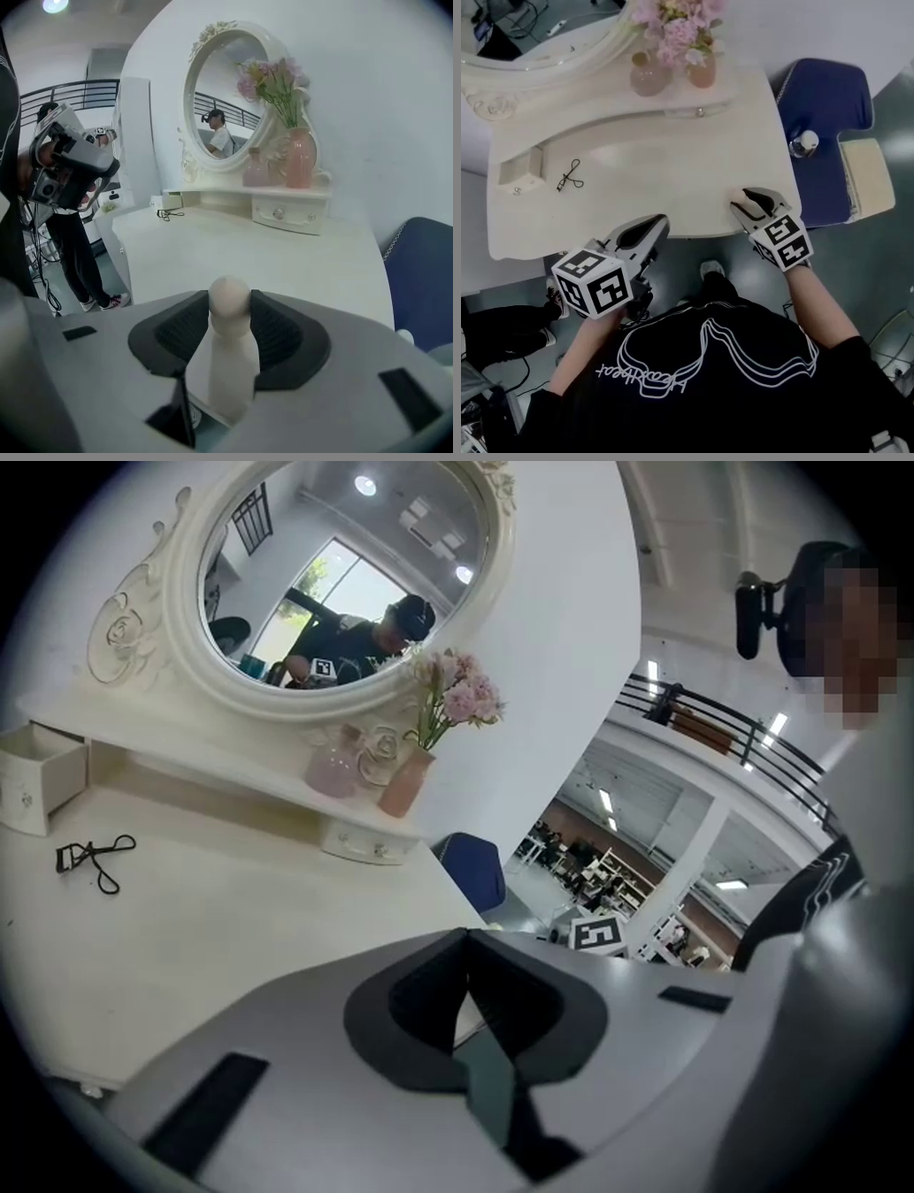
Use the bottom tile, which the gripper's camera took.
camera range to pixel (483, 811) = 0.715 metres
camera-to-pixel (598, 815) distance = 4.005 metres
pixel (304, 773) vs pixel (456, 708) closest = pixel (456, 708)
which farther pixel (591, 837) or pixel (600, 959) = pixel (591, 837)
pixel (407, 628) z-depth = 0.309 metres
distance pixel (600, 959) to pixel (304, 773) = 0.393 metres
distance pixel (456, 708) to pixel (407, 628) = 0.248 metres
